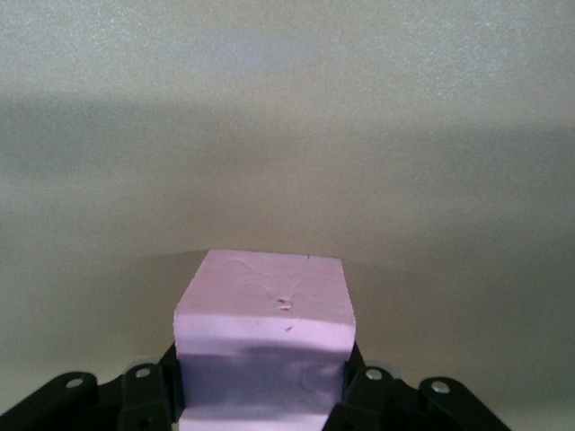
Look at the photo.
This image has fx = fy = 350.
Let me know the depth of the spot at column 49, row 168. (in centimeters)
Estimated at 15.5 centimetres.
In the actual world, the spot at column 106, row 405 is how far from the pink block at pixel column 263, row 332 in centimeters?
The distance is about 5.2 centimetres.
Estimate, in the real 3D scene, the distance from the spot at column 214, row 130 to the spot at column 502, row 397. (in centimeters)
Approximately 21.5 centimetres.
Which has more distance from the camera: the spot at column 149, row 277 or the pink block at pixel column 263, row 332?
Probably the spot at column 149, row 277.
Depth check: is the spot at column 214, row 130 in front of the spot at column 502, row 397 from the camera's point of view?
Yes.
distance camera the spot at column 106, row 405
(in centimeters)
It's roughly 10.3 centimetres from the lens.
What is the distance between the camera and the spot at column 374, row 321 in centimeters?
Roughly 18.1 centimetres from the viewpoint.
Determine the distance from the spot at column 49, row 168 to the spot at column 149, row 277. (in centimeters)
Straight line: 6.7 centimetres.
